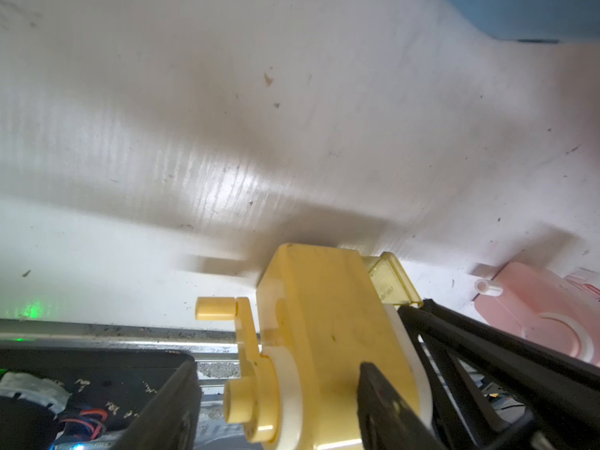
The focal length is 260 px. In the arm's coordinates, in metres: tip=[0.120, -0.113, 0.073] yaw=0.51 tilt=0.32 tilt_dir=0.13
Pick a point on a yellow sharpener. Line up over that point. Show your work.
Yellow sharpener: pixel (327, 339)
Going straight down, the gripper lands at: (279, 376)
Gap right in the image: about 0.022 m
Gap up in the image: about 0.003 m
Image right, in the arm's axes = (cos(yaw), sin(yaw)) = (cos(0.51), sin(0.51)) = (0.873, 0.488)
Image up, in the arm's axes = (-sin(yaw), cos(yaw)) = (-0.488, 0.873)
Move = gap right * image right + gap up * image up = 0.022 * (0.873, 0.488) + 0.003 * (-0.488, 0.873) = (0.018, 0.013) m
New position = tip + move = (0.120, -0.113) + (0.018, 0.013) = (0.138, -0.100) m
Length of the move = sqrt(0.018^2 + 0.013^2) = 0.022 m
Lined up before moving (within 0.02 m)? 0.022 >= 0.02, so no
